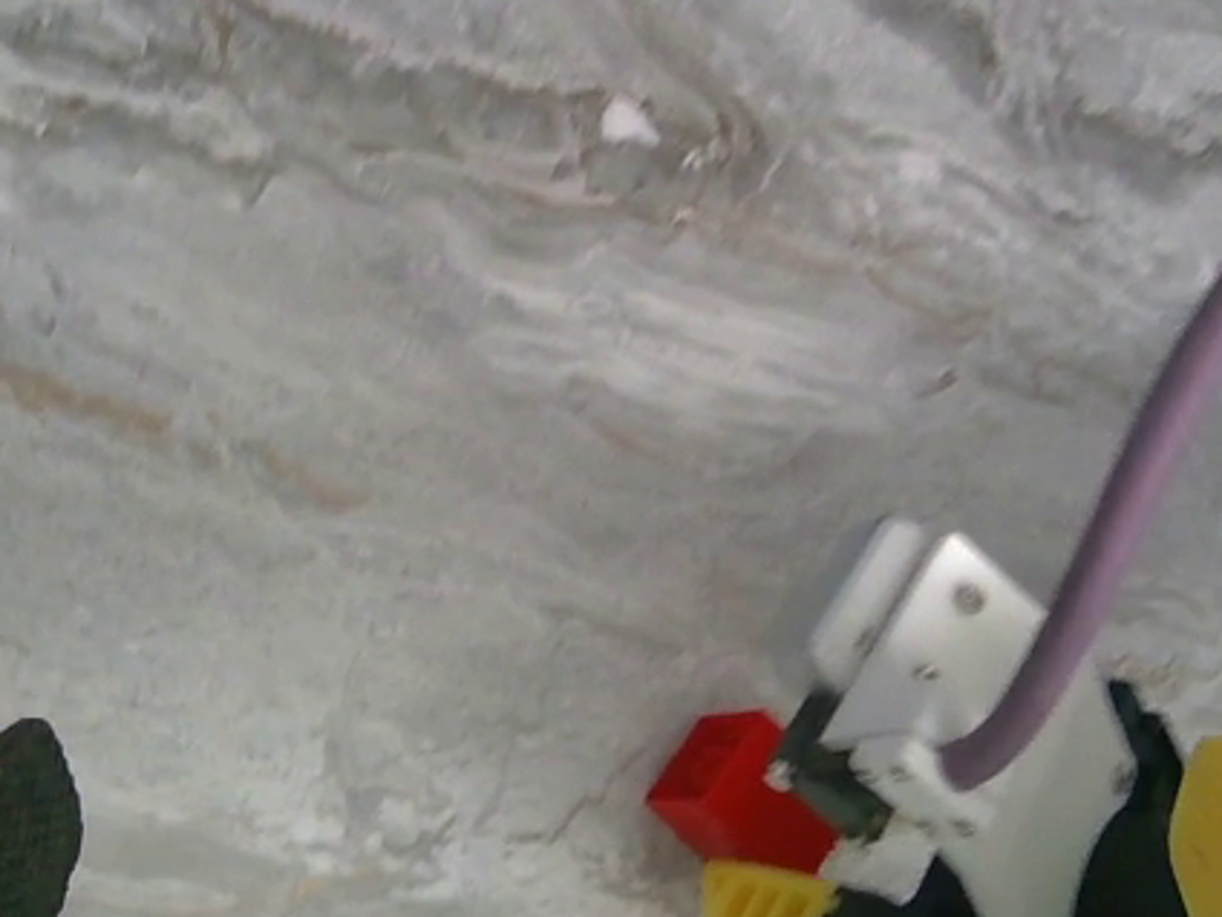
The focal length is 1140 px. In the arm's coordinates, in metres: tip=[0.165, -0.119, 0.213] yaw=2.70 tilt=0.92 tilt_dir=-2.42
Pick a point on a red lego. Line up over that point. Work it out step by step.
Red lego: at (713, 797)
Where the gripper would land: (213, 810)
Gap right in the picture ≈ 0.121 m
Gap up in the picture ≈ 0.003 m
Picture right, in the arm's axes = (cos(yaw), sin(yaw)) = (cos(2.70), sin(2.70)) = (-0.904, 0.427)
Picture up, in the arm's axes = (-sin(yaw), cos(yaw)) = (-0.427, -0.904)
Move = gap right × picture right + gap up × picture up = 0.121 × (-0.904, 0.427) + 0.003 × (-0.427, -0.904) = (-0.111, 0.049) m
Goal = tip + move = (0.165, -0.119) + (-0.111, 0.049) = (0.054, -0.070) m
Distance to move = √((-0.111)² + 0.049²) = 0.121 m
Lined up before the move (within 0.02 m)? 0.121 ≥ 0.02, so no
